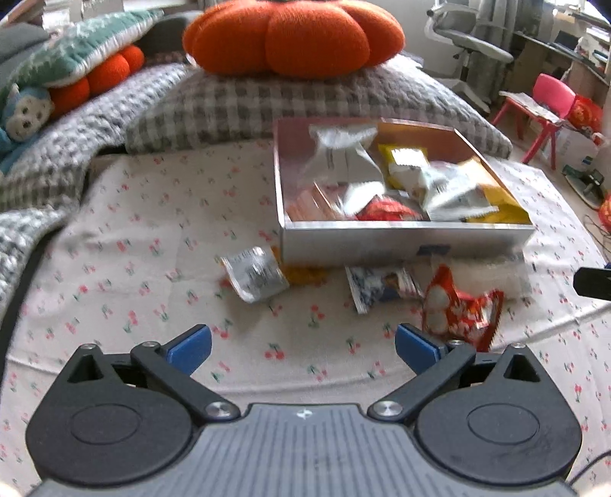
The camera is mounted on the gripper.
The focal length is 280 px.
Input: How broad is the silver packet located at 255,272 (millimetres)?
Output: 40 mm.
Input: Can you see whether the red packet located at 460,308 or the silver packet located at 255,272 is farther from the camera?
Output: The silver packet.
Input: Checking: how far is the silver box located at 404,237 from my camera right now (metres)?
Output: 0.206 m.
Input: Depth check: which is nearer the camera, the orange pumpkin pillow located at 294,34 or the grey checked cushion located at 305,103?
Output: The orange pumpkin pillow.
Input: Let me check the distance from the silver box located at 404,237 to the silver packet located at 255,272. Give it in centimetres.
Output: 11.7 cm.
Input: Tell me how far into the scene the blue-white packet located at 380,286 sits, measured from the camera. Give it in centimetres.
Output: 20.6 cm.
